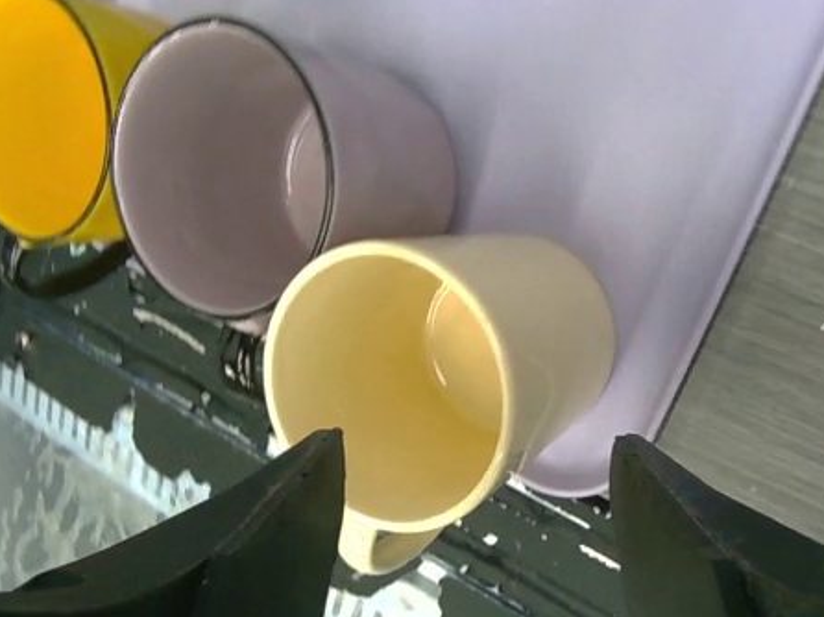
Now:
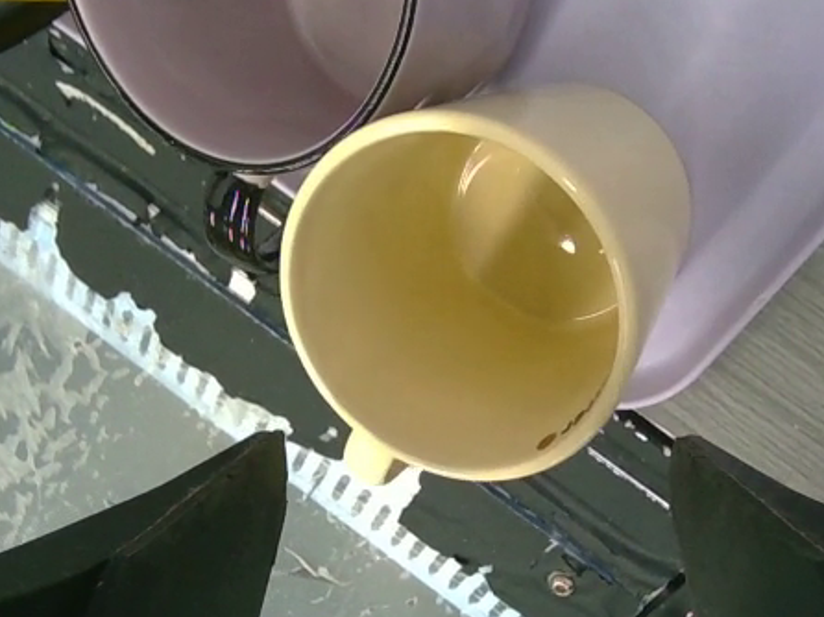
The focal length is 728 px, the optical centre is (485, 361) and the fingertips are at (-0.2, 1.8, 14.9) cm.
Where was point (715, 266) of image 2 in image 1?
[640, 357]
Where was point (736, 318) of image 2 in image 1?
[666, 396]
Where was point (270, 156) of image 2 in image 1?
[263, 302]
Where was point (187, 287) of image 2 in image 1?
[233, 457]
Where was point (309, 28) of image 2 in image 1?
[301, 226]
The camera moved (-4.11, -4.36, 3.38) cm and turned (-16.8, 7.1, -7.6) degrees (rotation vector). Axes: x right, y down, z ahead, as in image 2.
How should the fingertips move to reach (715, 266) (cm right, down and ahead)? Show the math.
Match in image 1: (640, 357)
Lens distortion: small
Corrected for the turn = (640, 357) rotated by (16.8, -7.1, 7.6) degrees = (565, 155)
Disparity in x = 565 - 715 = -150 px
Pixels from centre = 565 - 485 = 80 px
Depth = (focal length * move right - pixels from centre * move ahead) / disparity = (728 * (-4.11) - 80 * 3.38) / (-150) = (-2992.08 - 270.4) / (-150) = -3262.48 / (-150) = 21.7 cm
Right of the camera = (x - centre x) * depth / focal length = (715 - 485) * 21.7 / 728 = 6.9 cm
Down from the camera = (y - centre y) * depth / focal length = (266 - 361) * 21.7 / 728 = -2.8 cm
From the fingertips = (right, down, depth) - fingertips = (6.9, -2.8, 21.7) - (-0.2, 1.8, 14.9) = (7.1, -4.6, 6.8) cm
Would the fingertips close on that exact spot? no
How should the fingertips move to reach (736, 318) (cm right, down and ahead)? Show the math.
Match in image 1: (666, 396)
Lens distortion: small
Corrected for the turn = (666, 396) rotated by (16.8, -7.1, 7.6) degrees = (584, 199)
Disparity in x = 584 - 736 = -152 px
Pixels from centre = 584 - 485 = 99 px
Depth = (focal length * move right - pixels from centre * move ahead) / disparity = (728 * (-4.11) - 99 * 3.38) / (-152) = (-2992.08 - 334.62) / (-152) = -3326.7 / (-152) = 21.9 cm
Right of the camera = (x - centre x) * depth / focal length = (736 - 485) * 21.9 / 728 = 7.6 cm
Down from the camera = (y - centre y) * depth / focal length = (318 - 361) * 21.9 / 728 = -1.3 cm
From the fingertips = (right, down, depth) - fingertips = (7.6, -1.3, 21.9) - (-0.2, 1.8, 14.9) = (7.8, -3.1, 7.0) cm
Would the fingertips close on that exact spot? no
